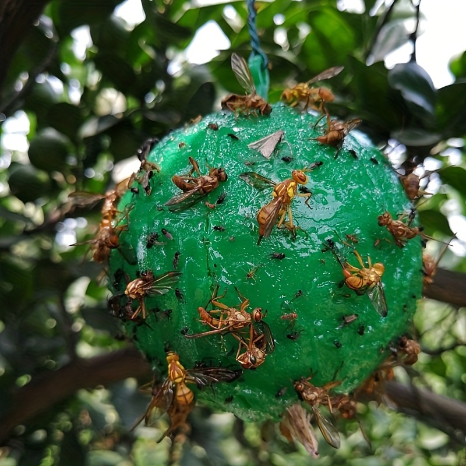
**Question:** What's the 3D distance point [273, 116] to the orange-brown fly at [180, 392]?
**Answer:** 5.4 cm.

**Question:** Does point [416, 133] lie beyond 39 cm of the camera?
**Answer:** No.

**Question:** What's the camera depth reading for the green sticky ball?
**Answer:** 13.3 cm.

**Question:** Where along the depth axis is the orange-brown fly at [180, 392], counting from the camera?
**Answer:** 13.9 cm.

